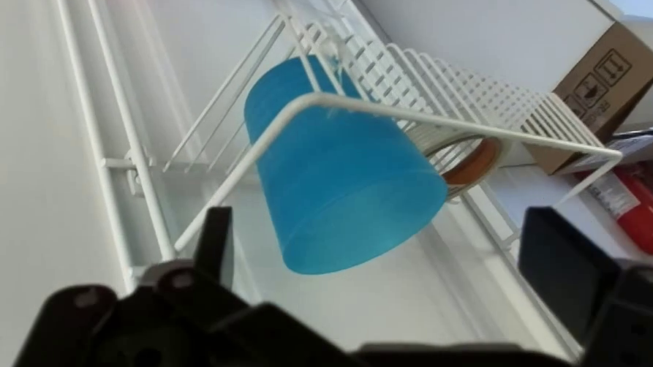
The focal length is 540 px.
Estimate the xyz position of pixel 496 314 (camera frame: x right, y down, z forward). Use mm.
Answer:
(115, 90, 385)

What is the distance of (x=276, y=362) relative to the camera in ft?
0.28

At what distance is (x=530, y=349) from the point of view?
38.0cm

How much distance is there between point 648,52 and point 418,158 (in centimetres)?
83.9

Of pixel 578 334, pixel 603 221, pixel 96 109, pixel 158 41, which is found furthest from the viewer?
pixel 603 221

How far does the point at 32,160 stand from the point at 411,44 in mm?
1164

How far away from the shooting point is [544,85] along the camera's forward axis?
3.397 feet

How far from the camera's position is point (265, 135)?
0.640 feet

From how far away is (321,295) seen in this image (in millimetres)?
307

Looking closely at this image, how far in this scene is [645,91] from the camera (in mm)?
900

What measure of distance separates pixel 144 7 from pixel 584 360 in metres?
0.39

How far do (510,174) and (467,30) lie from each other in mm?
328

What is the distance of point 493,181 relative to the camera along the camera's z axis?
1163 millimetres

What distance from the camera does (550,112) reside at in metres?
0.36

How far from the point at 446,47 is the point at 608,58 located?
1.193 ft

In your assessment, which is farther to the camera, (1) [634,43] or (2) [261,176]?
(1) [634,43]

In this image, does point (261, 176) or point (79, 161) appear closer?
point (261, 176)

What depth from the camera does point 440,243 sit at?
15.92 inches

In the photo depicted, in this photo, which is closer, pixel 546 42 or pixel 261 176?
pixel 261 176

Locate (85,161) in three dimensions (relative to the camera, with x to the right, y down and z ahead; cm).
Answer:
(-12.3, -1.1, 26.4)

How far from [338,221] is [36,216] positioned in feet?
0.44

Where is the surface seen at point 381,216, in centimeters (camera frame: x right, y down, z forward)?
(2.3, 1.4, 23.1)

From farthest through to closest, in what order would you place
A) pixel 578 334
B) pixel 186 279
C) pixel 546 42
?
pixel 546 42, pixel 578 334, pixel 186 279
